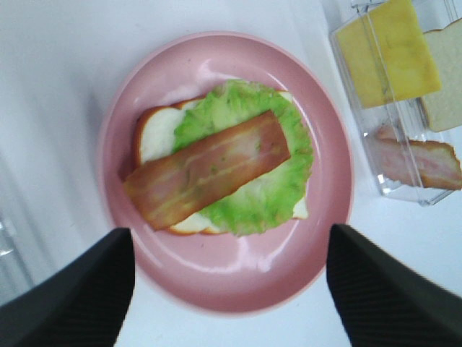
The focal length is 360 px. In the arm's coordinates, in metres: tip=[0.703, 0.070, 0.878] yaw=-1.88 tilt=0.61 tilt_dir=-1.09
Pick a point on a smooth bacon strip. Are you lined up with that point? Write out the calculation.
Smooth bacon strip: pixel (210, 168)
Where the gripper would land if lowered vertically: (140, 215)
Gap right in the image ≈ 0.044 m
Gap up in the image ≈ 0.031 m
Image right, in the arm's axes = (cos(yaw), sin(yaw)) = (cos(-1.88), sin(-1.88)) = (-0.304, -0.953)
Image up, in the arm's axes = (-sin(yaw), cos(yaw)) = (0.953, -0.304)
Move = gap right × image right + gap up × image up = 0.044 × (-0.304, -0.953) + 0.031 × (0.953, -0.304) = (0.016, -0.051) m
Goal = tip + move = (0.703, 0.070) + (0.016, -0.051) = (0.719, 0.019) m
Distance to move = √(0.016² + (-0.051)²) = 0.053 m
Lined up (within 0.02 m)? 0.053 ≥ 0.02, so no
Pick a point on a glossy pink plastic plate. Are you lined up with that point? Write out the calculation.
Glossy pink plastic plate: pixel (238, 277)
Where the gripper would land if lowered vertically: (140, 215)
Gap right in the image ≈ 0.081 m
Gap up in the image ≈ -0.053 m
Image right, in the arm's axes = (cos(yaw), sin(yaw)) = (cos(-1.88), sin(-1.88)) = (-0.304, -0.953)
Image up, in the arm's axes = (-sin(yaw), cos(yaw)) = (0.953, -0.304)
Move = gap right × image right + gap up × image up = 0.081 × (-0.304, -0.953) + (-0.053) × (0.953, -0.304) = (-0.075, -0.061) m
Goal = tip + move = (0.703, 0.070) + (-0.075, -0.061) = (0.628, 0.009) m
Distance to move = √((-0.075)² + (-0.061)²) = 0.097 m
Lined up (within 0.02 m)? 0.097 ≥ 0.02, so no
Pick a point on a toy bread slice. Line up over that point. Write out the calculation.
Toy bread slice: pixel (155, 133)
Where the gripper would land if lowered vertically: (140, 215)
Gap right in the image ≈ 0.009 m
Gap up in the image ≈ 0.054 m
Image right, in the arm's axes = (cos(yaw), sin(yaw)) = (cos(-1.88), sin(-1.88)) = (-0.304, -0.953)
Image up, in the arm's axes = (-sin(yaw), cos(yaw)) = (0.953, -0.304)
Move = gap right × image right + gap up × image up = 0.009 × (-0.304, -0.953) + 0.054 × (0.953, -0.304) = (0.049, -0.025) m
Goal = tip + move = (0.703, 0.070) + (0.049, -0.025) = (0.752, 0.045) m
Distance to move = √(0.049² + (-0.025)²) = 0.055 m
Lined up to begin with (within 0.02 m)? 0.055 ≥ 0.02, so no
